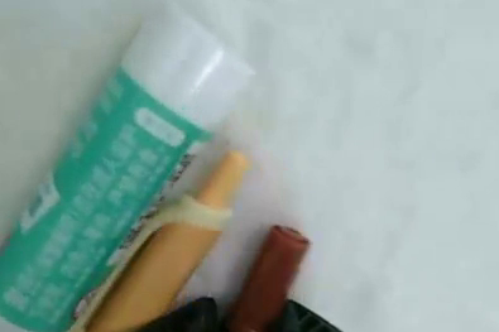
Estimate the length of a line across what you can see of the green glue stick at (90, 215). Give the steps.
True size ≈ 1.8 cm
Opposite edges: (41, 184), (129, 241)
Apparent size = sqrt((129 - 41)^2 + (241 - 184)^2) = 105 px
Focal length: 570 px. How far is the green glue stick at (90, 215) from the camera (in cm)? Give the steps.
Depth = focal length * true size / apparent size = 570 * 1.8 / 105 = 9.8 cm
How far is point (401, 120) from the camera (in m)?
0.117
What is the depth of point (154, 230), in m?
0.114
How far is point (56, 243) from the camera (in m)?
0.100
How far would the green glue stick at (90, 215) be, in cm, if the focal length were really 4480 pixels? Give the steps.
Depth = focal length * true size / apparent size = 4480 * 1.8 / 105 = 76.8 cm
